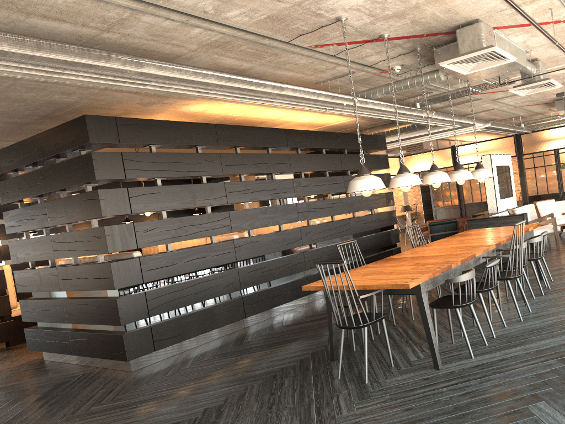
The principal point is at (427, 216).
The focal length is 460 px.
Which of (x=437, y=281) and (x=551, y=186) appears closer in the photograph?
(x=437, y=281)

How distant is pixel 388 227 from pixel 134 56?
6.20m

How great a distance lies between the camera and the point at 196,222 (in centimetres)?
566

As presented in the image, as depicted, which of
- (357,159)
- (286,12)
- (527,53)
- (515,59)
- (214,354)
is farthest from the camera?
(357,159)

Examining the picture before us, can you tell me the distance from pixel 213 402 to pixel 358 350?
1366 mm

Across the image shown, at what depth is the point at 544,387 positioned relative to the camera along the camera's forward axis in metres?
3.22

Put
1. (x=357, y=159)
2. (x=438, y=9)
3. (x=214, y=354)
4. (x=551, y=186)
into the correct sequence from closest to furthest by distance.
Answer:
1. (x=438, y=9)
2. (x=214, y=354)
3. (x=357, y=159)
4. (x=551, y=186)

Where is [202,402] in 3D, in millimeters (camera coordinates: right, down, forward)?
(-1875, 1544, 3820)

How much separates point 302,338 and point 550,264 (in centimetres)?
427

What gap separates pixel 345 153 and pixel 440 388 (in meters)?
5.83

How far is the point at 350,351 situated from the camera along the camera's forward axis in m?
4.59

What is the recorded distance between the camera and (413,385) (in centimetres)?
357

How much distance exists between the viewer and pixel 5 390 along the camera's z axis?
4885 mm

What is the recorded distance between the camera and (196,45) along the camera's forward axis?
4223 millimetres

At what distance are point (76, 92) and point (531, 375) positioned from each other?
18.3 ft

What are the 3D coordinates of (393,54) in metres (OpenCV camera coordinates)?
(-0.41, -1.87, 5.29)

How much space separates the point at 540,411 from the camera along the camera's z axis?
9.55ft

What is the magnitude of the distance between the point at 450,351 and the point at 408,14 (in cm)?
310

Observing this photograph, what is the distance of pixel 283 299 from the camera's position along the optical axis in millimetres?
6734

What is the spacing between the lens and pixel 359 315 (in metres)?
3.75

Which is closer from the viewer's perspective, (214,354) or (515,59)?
(515,59)

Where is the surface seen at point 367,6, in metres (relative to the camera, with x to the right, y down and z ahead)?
(-0.52, -1.78, 3.89)
